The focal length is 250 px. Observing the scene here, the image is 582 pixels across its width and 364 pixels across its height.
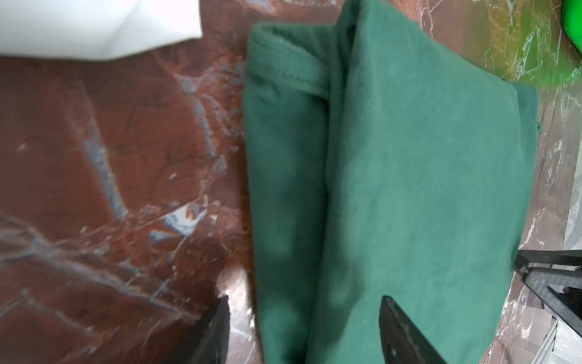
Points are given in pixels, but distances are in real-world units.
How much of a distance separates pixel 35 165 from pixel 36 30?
0.101 feet

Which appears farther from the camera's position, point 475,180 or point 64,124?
point 475,180

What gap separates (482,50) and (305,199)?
0.203m

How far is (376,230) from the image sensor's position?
0.106 metres

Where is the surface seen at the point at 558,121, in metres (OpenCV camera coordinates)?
(0.408, -0.086, 0.355)

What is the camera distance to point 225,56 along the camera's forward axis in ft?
0.282

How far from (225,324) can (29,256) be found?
0.194 ft

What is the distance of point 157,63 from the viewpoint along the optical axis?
7.6 cm

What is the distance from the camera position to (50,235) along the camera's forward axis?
0.231 ft

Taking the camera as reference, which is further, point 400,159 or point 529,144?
point 529,144

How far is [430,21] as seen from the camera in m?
0.146

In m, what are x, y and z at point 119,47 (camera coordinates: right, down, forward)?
(-0.045, -0.033, 0.067)

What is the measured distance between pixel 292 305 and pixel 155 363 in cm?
5.0

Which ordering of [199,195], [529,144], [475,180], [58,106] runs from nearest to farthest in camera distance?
[58,106] < [199,195] < [475,180] < [529,144]

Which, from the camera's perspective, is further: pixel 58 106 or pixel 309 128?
pixel 309 128

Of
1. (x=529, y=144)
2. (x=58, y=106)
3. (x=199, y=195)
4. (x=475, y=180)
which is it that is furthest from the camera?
(x=529, y=144)

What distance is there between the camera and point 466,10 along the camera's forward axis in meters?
0.168

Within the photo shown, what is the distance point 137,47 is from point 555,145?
53.2 centimetres

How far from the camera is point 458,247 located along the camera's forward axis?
0.151 metres

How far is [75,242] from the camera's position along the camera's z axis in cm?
7.3

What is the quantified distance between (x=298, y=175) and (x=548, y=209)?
510 millimetres

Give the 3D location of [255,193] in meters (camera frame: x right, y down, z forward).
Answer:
(-0.013, 0.004, 0.094)

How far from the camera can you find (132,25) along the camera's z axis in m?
0.065
